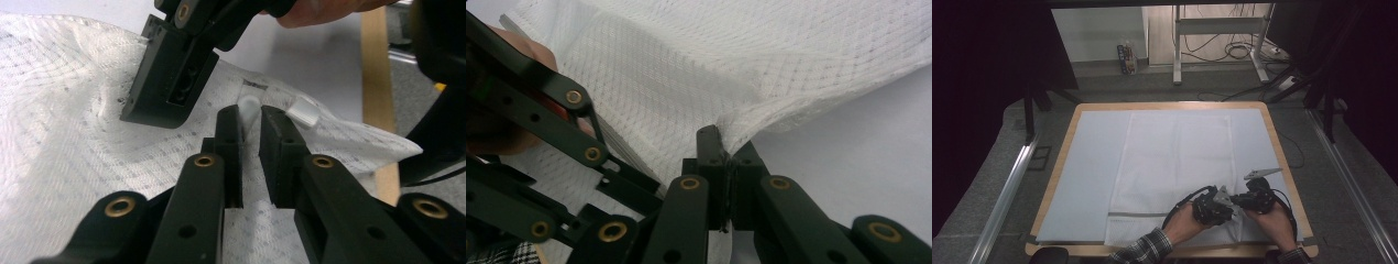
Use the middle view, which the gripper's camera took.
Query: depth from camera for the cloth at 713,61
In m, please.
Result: That's 0.156 meters.
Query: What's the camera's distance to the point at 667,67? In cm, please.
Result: Depth: 16.6 centimeters.
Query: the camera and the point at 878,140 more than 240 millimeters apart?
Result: no
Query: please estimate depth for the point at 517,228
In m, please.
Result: Roughly 0.084 meters from the viewpoint.
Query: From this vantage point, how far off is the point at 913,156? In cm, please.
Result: Depth: 11.2 centimeters.
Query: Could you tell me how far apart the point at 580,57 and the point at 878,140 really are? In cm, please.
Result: Best guess: 22.0 centimeters.
